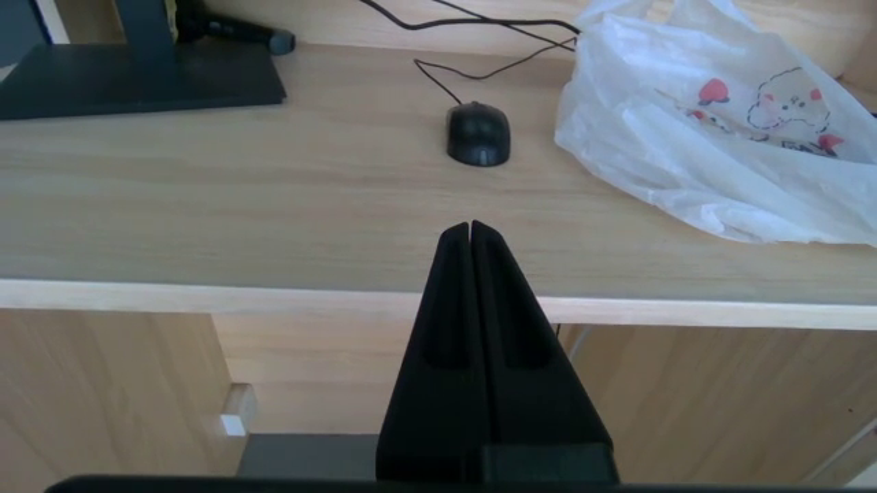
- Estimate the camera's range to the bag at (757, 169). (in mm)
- Its depth is about 259 mm.
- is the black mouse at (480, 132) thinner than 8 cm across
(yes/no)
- yes
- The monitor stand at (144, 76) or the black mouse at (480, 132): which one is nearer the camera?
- The black mouse is nearer the lens.
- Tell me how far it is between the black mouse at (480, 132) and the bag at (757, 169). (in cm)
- Straight line: 18.2 cm.
